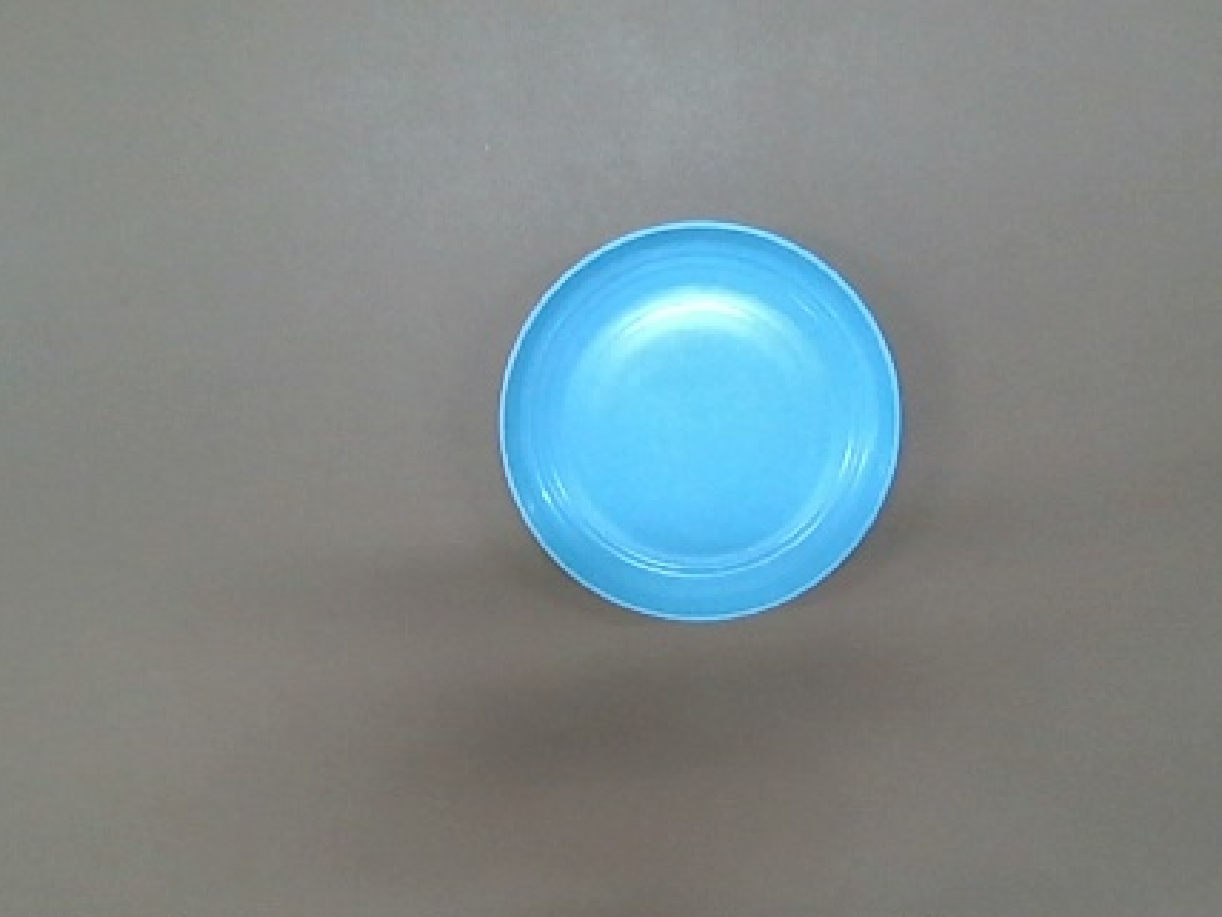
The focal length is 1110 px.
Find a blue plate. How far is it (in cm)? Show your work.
Position in the image: (703, 421)
Opposite edges: (498, 421), (900, 421)
Apparent size = 900 - 498 = 402 px
Real size ≈ 19.8 cm
Distance = focal length * real size / apparent size = 1110 * 19.8 / 402 = 54.7 cm
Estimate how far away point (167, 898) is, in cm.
63.0
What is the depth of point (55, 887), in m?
0.63
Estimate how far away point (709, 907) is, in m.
0.63
